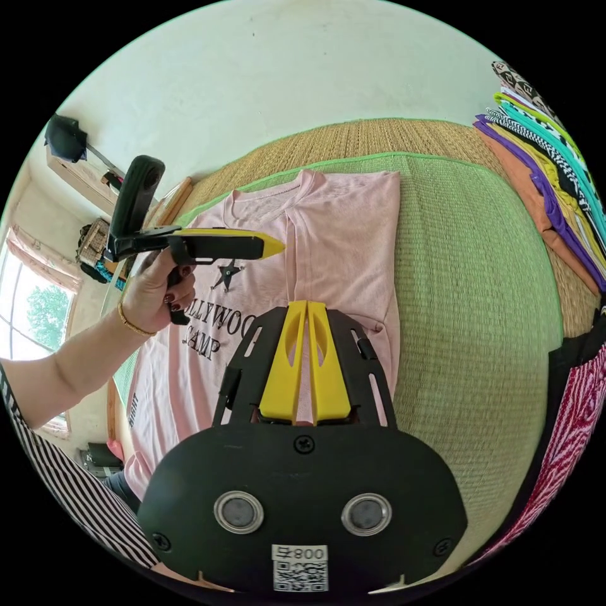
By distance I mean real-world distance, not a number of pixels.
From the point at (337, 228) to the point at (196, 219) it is 40.0 cm.
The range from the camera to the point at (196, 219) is 38.6 cm.
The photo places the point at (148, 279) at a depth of 12.7 cm.
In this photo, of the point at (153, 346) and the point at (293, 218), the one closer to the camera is the point at (293, 218).
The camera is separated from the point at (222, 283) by 25.6 cm.
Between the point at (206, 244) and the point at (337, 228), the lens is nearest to the point at (206, 244).
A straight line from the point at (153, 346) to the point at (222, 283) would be 24.8 cm long.
